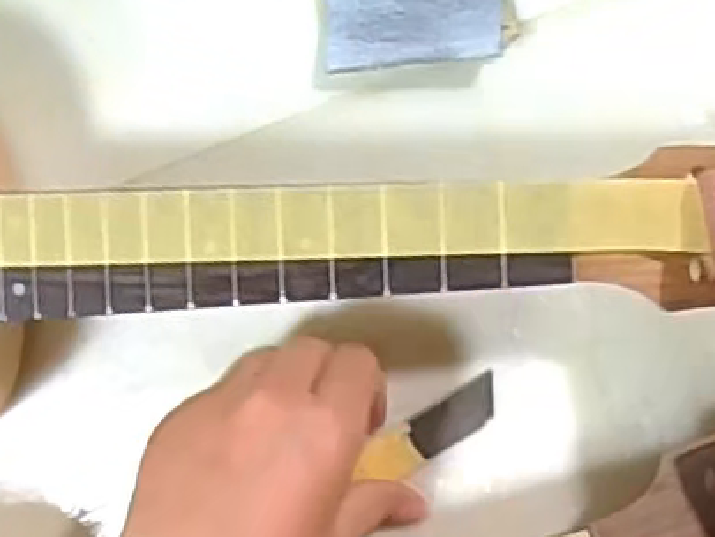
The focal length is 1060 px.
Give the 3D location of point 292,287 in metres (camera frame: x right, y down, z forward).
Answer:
(-0.022, 0.006, 0.352)

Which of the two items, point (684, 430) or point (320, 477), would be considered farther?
point (684, 430)

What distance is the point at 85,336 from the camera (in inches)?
16.96

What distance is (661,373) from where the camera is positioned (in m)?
0.393

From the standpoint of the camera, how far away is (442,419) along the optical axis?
40.6 cm

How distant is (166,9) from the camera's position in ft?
1.390

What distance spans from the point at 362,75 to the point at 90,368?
0.160 m

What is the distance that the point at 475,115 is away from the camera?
1.305ft

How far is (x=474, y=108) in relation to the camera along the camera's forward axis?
39.9 centimetres

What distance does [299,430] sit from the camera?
340 millimetres

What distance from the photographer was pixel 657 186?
1.132 ft

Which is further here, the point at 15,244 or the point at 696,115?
the point at 696,115

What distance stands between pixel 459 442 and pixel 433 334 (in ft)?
0.140

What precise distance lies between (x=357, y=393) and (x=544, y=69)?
0.469ft

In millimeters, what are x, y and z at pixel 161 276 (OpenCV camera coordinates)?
(-65, 3, 357)

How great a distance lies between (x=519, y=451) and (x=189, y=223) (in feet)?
0.502

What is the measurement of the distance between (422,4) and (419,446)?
16.8 centimetres

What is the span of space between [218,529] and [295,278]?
84 millimetres

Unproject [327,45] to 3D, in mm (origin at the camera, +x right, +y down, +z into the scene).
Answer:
(-11, -86, 408)

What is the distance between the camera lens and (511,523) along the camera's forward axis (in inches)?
15.95

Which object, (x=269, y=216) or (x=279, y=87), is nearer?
(x=269, y=216)
